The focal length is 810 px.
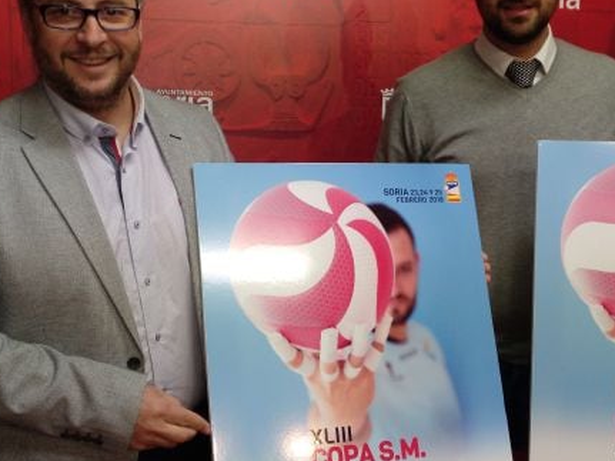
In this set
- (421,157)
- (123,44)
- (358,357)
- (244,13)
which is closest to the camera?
(358,357)

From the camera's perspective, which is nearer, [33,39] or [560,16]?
[33,39]

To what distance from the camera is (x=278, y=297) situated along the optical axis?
1.17 metres

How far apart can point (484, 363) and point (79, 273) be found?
2.23 feet

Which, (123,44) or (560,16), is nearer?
(123,44)

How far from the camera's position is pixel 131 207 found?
1.46 meters

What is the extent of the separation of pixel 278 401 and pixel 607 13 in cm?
182

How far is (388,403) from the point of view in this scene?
1.18 metres

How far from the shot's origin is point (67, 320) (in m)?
1.38

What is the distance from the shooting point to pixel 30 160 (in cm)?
138

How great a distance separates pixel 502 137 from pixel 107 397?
3.17ft

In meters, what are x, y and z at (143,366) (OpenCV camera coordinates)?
(-0.28, 0.24, 1.41)

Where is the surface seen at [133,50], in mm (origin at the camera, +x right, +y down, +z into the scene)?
(-310, -322, 1463)

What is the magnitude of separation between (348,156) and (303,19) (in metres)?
0.40

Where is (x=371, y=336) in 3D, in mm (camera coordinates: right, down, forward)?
(96, 157, 1197)

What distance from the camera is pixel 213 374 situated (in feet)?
3.68

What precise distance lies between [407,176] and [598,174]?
33 centimetres

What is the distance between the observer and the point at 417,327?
4.00 ft

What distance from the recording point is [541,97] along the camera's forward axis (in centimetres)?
173

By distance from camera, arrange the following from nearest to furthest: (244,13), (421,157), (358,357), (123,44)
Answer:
(358,357) → (123,44) → (421,157) → (244,13)

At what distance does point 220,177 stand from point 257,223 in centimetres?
9

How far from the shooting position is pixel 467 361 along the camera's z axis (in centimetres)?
123

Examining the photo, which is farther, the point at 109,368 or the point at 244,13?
the point at 244,13
